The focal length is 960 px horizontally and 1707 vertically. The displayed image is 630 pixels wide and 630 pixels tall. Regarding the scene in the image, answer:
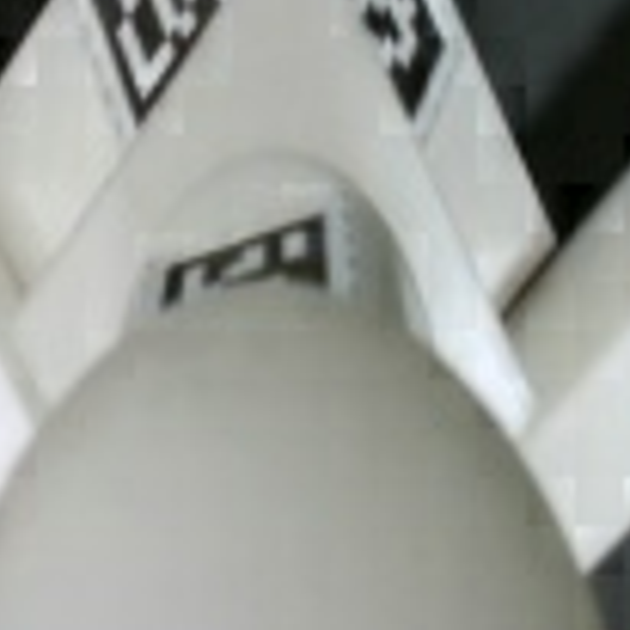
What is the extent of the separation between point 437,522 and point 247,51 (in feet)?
0.249

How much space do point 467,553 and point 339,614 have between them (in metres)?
0.011

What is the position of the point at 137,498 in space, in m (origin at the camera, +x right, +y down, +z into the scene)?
(-0.012, 0.007, 0.066)

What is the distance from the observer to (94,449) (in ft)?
0.229

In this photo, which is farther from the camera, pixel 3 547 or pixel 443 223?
pixel 443 223

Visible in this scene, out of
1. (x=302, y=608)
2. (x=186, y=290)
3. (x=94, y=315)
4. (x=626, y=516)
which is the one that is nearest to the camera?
(x=302, y=608)

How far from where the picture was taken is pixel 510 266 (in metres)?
0.201

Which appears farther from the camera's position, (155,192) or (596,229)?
(596,229)

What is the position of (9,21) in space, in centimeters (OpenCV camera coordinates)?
(-6.1, -3.3, 18.9)

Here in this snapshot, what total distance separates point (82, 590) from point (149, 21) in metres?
0.127

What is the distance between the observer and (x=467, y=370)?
0.149m

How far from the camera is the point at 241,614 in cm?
6.2

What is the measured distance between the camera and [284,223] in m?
0.121

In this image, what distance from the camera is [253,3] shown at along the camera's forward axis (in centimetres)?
13.5

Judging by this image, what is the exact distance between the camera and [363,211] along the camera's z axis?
0.122 metres

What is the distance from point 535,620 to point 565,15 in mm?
143

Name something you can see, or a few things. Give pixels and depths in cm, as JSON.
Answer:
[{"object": "bulb", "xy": [272, 626], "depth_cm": 6.2}]

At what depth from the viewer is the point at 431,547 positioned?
67 millimetres
